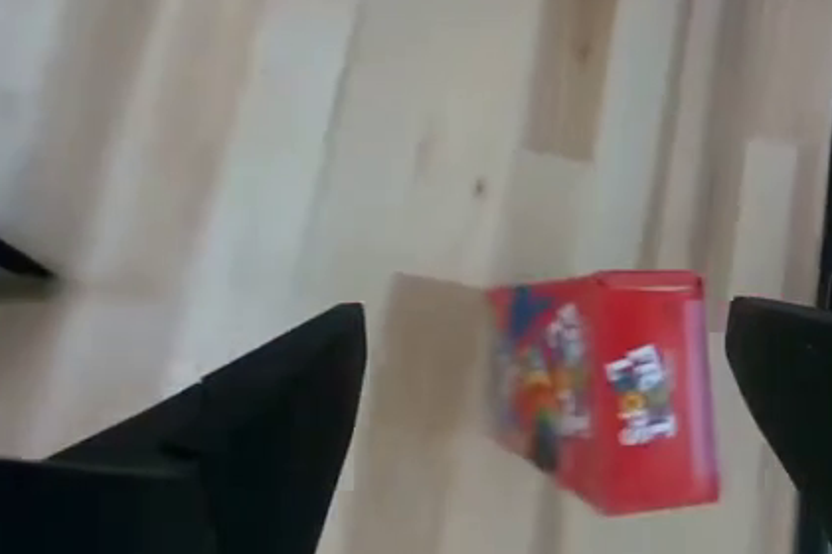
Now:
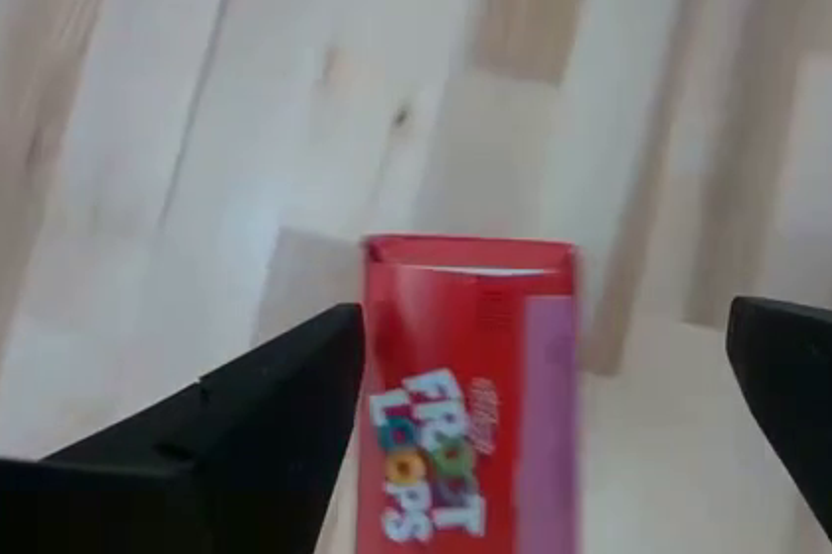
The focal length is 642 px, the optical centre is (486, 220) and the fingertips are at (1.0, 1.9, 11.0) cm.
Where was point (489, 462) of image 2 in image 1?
[675, 396]
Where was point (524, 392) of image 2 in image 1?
[688, 357]
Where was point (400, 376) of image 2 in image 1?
[623, 351]
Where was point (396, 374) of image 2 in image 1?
[620, 350]
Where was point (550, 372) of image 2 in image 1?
[698, 349]
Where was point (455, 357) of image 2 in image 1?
[651, 342]
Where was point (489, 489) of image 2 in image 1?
[676, 411]
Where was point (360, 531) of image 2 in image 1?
[597, 446]
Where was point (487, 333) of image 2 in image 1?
[667, 323]
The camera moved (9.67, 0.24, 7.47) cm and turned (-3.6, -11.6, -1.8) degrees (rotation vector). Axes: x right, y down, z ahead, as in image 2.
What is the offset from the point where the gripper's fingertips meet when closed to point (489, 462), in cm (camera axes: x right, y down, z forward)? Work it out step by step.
Match in image 1: (675, 396)
Lens distortion: small
Without the rotation = (675, 396) rotated by (3.6, 11.6, 1.8) degrees = (817, 374)
Disparity in x = 817 − 489 = 328 px
Pixels from centre = 817 − 486 = 331 px
Depth = (focal length × move right − pixels from centre × move ahead) ÷ disparity = (642 × 9.67 − 331 × 7.47) ÷ 328 = (6208.14 − 2472.57) ÷ 328 = 3735.57 ÷ 328 = 11.4 cm
Right of the camera = (x − centre x) × depth ÷ focal length = (489 − 486) × 11.4 ÷ 642 = 0.1 cm
Down from the camera = (y − centre y) × depth ÷ focal length = (462 − 220) × 11.4 ÷ 642 = 4.3 cm
From the fingertips = (right, down, depth) − fingertips = (0.1, 4.3, 11.4) − (1.0, 1.9, 11.0) = (-0.9, 2.4, 0.4) cm
Between the fingers? no
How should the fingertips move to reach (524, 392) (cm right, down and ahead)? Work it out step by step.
Match in image 1: (688, 357)
Lens distortion: small
Without the rotation = (688, 357) rotated by (3.6, 11.6, 1.8) degrees = (835, 334)
Disparity in x = 835 − 524 = 311 px
Pixels from centre = 835 − 486 = 349 px
Depth = (focal length × move right − pixels from centre × move ahead) ÷ disparity = (642 × 9.67 − 349 × 7.47) ÷ 311 = (6208.14 − 2607.03) ÷ 311 = 3601.11 ÷ 311 = 11.6 cm
Right of the camera = (x − centre x) × depth ÷ focal length = (524 − 486) × 11.6 ÷ 642 = 0.7 cm
Down from the camera = (y − centre y) × depth ÷ focal length = (392 − 220) × 11.6 ÷ 642 = 3.1 cm
From the fingertips = (right, down, depth) − fingertips = (0.7, 3.1, 11.6) − (1.0, 1.9, 11.0) = (-0.3, 1.2, 0.6) cm
Between the fingers? maybe
